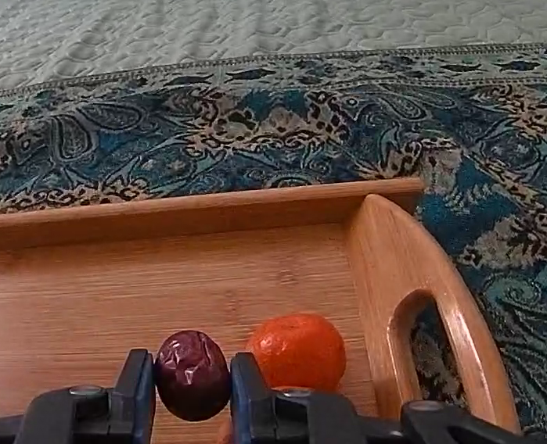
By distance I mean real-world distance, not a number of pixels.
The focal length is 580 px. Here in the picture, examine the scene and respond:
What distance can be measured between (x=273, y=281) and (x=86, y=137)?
8.38 inches

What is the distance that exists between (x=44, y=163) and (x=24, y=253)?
117 millimetres

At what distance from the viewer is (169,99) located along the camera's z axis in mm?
419

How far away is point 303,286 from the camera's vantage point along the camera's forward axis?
0.842 ft

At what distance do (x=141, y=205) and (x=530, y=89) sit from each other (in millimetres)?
317

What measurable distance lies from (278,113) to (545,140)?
0.604 feet

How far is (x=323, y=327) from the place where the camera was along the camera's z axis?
0.201 m

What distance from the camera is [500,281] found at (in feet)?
0.827

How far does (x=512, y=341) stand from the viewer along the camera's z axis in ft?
0.733

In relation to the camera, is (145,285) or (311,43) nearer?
(145,285)

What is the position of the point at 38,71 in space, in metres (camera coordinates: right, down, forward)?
(-0.238, -0.156, 0.551)

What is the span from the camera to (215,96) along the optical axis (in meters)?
0.414

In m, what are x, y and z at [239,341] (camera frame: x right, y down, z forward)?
(-0.013, 0.048, 0.233)

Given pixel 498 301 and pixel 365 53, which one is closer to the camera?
pixel 498 301

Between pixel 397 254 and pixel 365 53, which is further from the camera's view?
pixel 365 53

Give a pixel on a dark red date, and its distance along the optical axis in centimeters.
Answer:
[192,376], 12.1 centimeters

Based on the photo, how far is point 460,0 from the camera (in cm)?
62.2

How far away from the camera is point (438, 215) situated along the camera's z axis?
0.970ft
